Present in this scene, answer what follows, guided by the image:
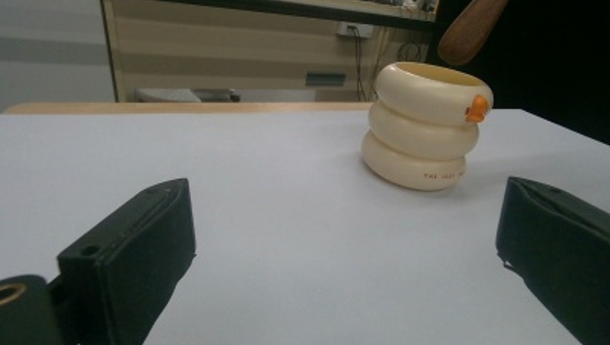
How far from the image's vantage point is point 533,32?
0.951 metres

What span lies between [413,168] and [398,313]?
141mm

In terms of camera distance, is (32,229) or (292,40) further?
(292,40)

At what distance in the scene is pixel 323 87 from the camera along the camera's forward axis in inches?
63.84

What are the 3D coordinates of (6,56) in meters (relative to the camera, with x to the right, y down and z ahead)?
(-0.952, -0.370, 1.055)

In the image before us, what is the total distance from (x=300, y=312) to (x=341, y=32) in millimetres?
1505

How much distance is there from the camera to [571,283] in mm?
71

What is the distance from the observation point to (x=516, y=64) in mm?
1001

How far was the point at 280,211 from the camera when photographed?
0.816ft

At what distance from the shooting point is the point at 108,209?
0.224 meters

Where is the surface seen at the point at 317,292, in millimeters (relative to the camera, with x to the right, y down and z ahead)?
(7, 68, 187)

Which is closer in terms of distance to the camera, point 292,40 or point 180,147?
point 180,147

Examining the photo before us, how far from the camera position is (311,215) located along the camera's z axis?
0.249m

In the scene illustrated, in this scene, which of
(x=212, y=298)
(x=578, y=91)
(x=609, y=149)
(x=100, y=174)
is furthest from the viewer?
(x=578, y=91)

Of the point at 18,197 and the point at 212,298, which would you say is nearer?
the point at 212,298

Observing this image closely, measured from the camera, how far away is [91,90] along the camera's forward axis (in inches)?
47.31

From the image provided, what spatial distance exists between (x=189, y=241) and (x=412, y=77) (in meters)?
0.238

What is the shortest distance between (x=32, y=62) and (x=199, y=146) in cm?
115.5

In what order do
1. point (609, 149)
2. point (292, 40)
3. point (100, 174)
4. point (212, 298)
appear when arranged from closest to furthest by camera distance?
1. point (212, 298)
2. point (100, 174)
3. point (609, 149)
4. point (292, 40)

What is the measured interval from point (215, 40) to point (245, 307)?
133.1cm

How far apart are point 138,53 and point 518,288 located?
138.3 cm

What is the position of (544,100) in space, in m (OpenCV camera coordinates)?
(0.670, -0.202, 0.905)

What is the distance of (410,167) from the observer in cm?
28.8
